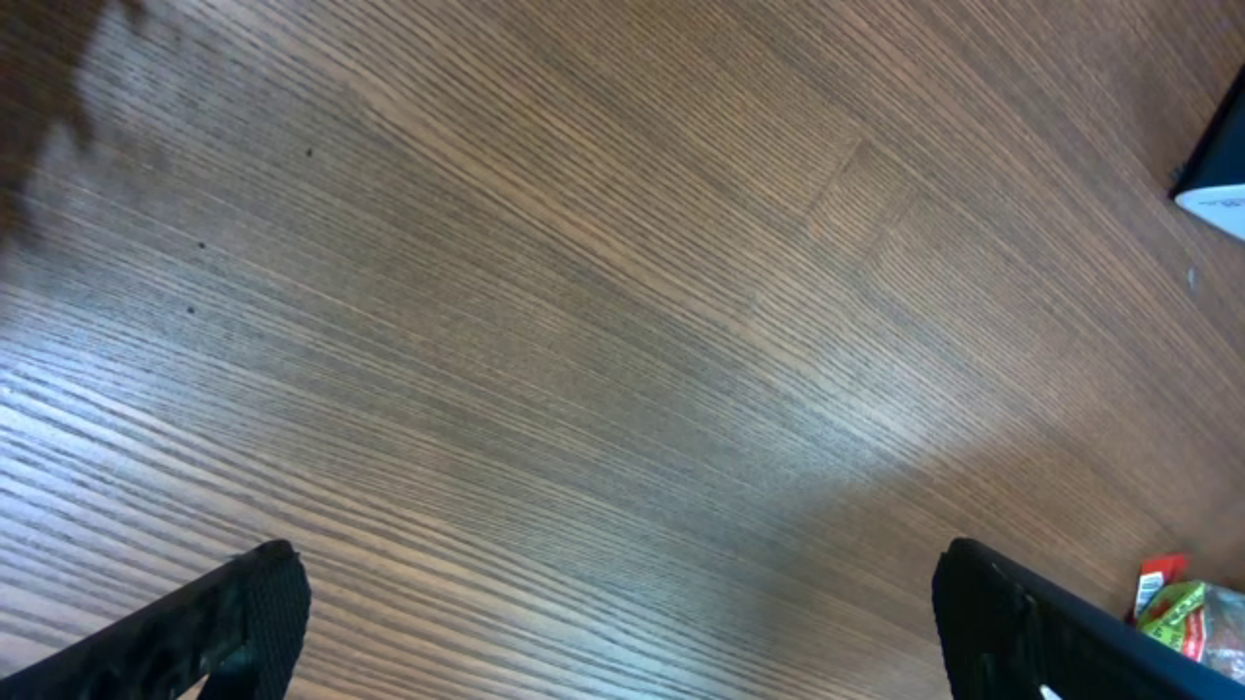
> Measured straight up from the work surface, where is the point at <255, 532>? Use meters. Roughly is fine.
roughly 0.00 meters
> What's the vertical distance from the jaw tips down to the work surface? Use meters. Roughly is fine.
roughly 0.15 meters
